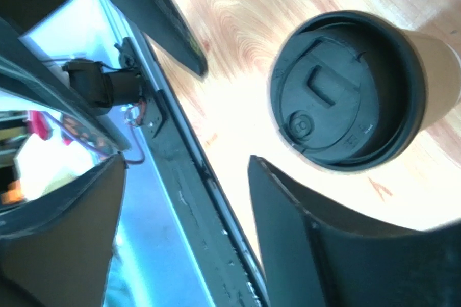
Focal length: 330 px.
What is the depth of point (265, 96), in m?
0.355
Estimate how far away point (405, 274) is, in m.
0.046
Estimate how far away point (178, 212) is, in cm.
56.6
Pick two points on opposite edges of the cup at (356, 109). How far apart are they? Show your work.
Real size ~ 8.0 cm
Opposite edges: (335, 169), (389, 22)
Apparent size = sqrt((389 - 335)**2 + (169 - 22)**2) = 157 px
